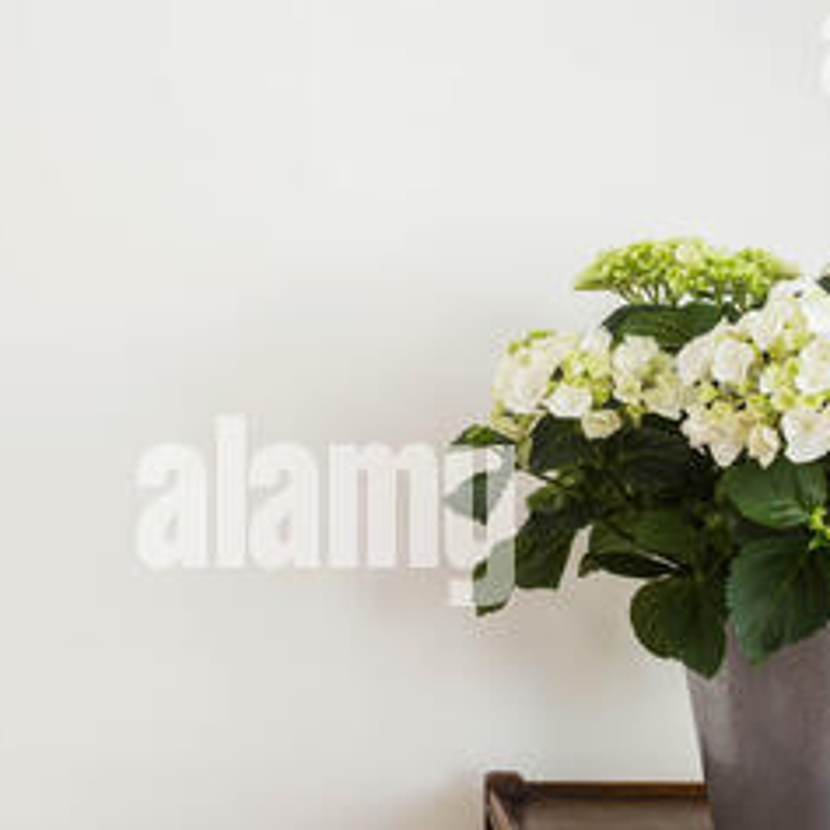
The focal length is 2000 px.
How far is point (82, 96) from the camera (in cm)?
151.3
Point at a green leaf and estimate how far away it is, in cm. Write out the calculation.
Location: (779, 593)
Edge pixels: (744, 653), (810, 548)
Size in pixels = sqrt((810 - 744)**2 + (653 - 548)**2) = 124 px
Real size ~ 7.2 cm
Depth = focal length * real size / size in pixels = 2000 * 7.2 / 124 = 116.1 cm
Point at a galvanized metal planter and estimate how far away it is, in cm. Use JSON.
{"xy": [824, 747], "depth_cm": 121.6}
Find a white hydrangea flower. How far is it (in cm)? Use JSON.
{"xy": [810, 383], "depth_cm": 113.2}
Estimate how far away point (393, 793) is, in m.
1.504
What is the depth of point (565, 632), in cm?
149.9
